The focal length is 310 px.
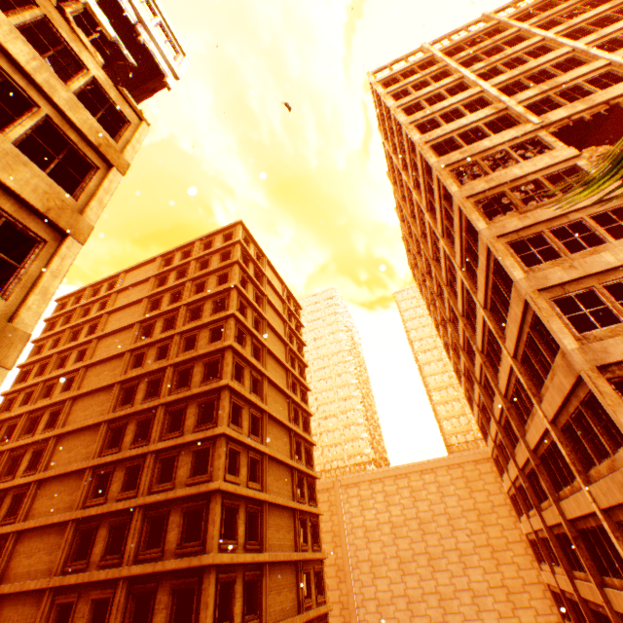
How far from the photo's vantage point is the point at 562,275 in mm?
10680

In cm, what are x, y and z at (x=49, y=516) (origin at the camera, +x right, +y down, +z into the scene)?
(-1671, 1305, 1984)

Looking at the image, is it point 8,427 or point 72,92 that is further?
point 8,427

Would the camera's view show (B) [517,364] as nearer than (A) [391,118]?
Yes

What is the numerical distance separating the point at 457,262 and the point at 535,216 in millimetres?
6009

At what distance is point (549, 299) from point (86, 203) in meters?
13.9

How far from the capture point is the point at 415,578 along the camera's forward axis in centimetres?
4116

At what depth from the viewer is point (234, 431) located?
19.0m

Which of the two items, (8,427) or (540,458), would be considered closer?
(540,458)

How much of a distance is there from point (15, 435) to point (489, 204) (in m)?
37.7

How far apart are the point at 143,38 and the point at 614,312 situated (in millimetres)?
19725

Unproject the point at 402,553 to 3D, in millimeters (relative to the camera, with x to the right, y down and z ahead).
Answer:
(12601, 33489, 43125)

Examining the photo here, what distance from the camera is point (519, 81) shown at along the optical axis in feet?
61.1

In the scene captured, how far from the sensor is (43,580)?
55.8 feet

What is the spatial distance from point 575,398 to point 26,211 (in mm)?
15261

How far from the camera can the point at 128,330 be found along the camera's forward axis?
1125 inches

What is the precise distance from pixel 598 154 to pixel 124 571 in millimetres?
29334

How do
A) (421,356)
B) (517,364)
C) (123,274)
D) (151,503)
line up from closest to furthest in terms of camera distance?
(517,364) → (151,503) → (123,274) → (421,356)

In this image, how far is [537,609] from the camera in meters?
35.8

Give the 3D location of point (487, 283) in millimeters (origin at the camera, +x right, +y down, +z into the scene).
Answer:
(8368, -1321, 14836)

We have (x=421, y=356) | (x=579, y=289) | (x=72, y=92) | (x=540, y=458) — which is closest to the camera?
(x=72, y=92)

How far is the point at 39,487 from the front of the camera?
21562 millimetres

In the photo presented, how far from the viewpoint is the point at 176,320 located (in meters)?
26.5
